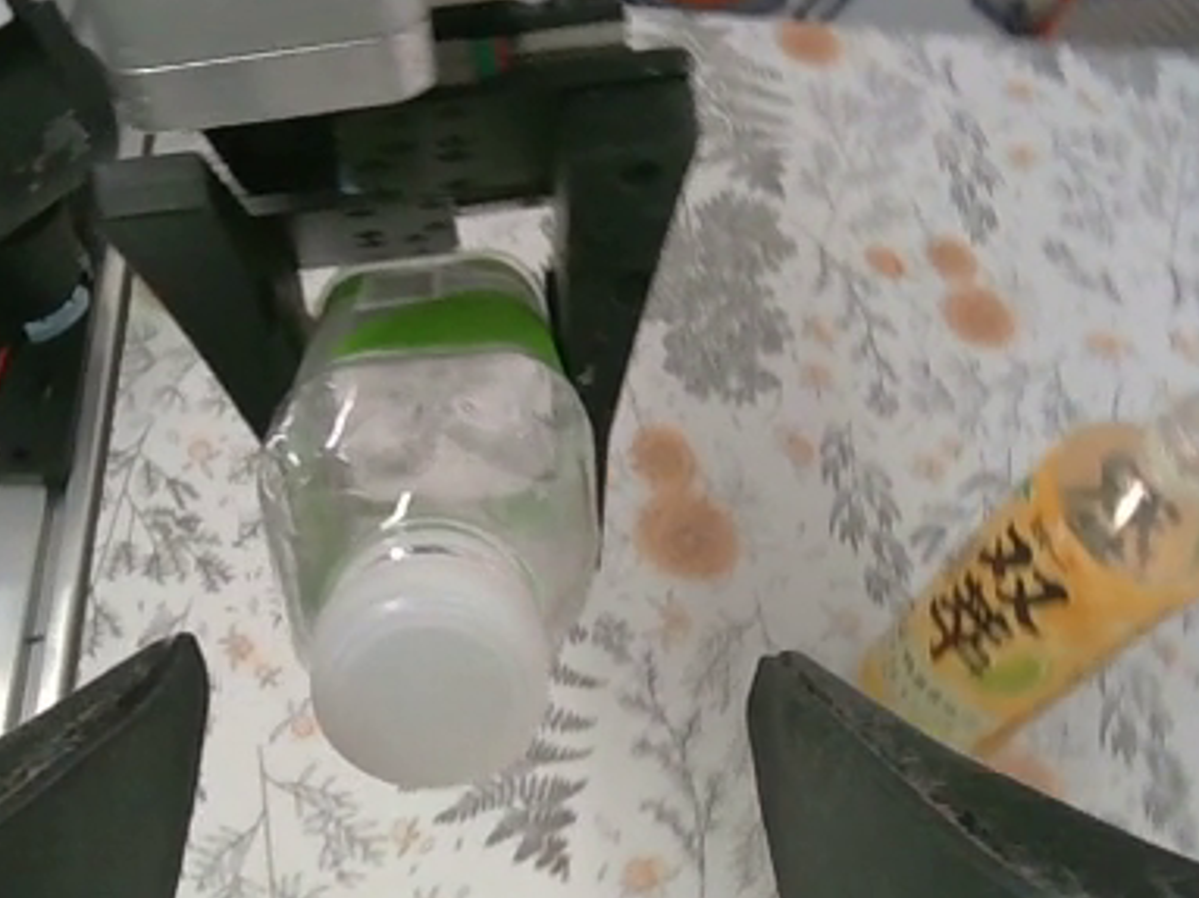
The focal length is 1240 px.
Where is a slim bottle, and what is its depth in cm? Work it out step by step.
Position in the image: (1119, 530)
Endpoints: (1010, 501), (1140, 631)
Size in the image = √((1140 − 1010)² + (631 − 501)²) = 184 px
True size ≈ 5.5 cm
Distance from the camera = focal length × true size / size in the image = 1240 × 5.5 / 184 = 37.1 cm
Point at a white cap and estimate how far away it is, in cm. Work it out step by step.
Position in the image: (430, 649)
Endpoints: (311, 669), (549, 669)
Size in the image = 549 − 311 = 238 px
True size ≈ 3.2 cm
Distance from the camera = focal length × true size / size in the image = 1240 × 3.2 / 238 = 16.7 cm
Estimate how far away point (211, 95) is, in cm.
16.0
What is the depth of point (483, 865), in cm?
46.1
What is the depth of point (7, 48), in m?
0.440
